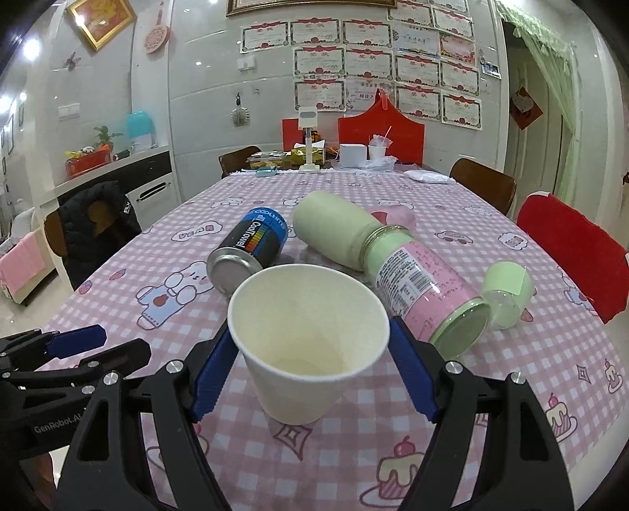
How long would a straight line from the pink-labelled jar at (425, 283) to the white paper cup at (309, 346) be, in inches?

Looks like 3.7 inches.

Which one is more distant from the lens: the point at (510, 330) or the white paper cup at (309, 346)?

The point at (510, 330) is farther.

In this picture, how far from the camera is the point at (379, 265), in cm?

21.5 centimetres from the camera.

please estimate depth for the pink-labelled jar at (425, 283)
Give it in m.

It's roughly 0.166 metres from the lens.

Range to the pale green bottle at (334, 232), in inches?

10.6 inches from the camera.

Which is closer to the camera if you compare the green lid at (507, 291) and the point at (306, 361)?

It looks like the point at (306, 361) is nearer.

